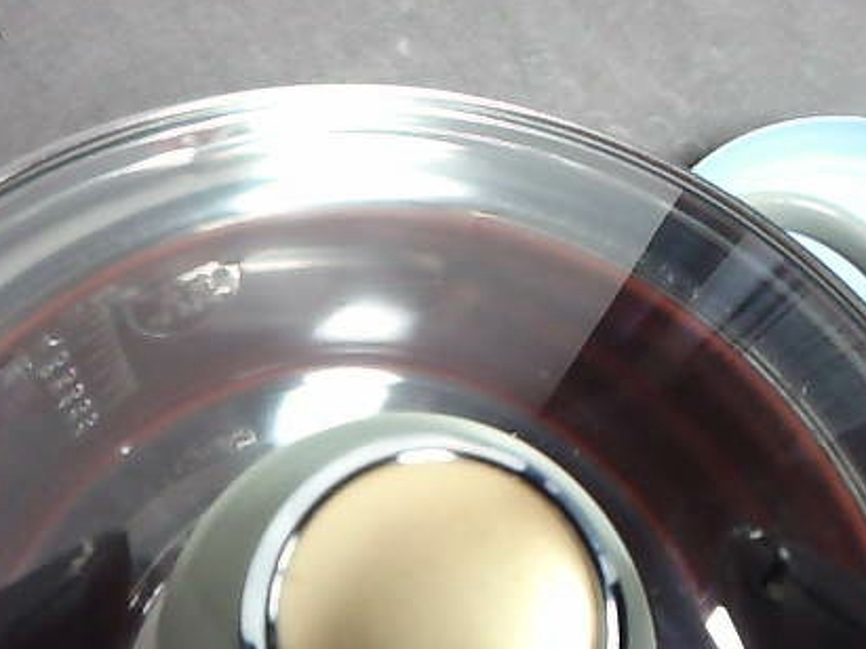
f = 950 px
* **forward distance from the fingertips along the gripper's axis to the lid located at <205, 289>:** 8.0 centimetres.
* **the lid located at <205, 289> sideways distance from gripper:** Left by 4.7 centimetres.
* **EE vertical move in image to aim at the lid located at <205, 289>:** Up.
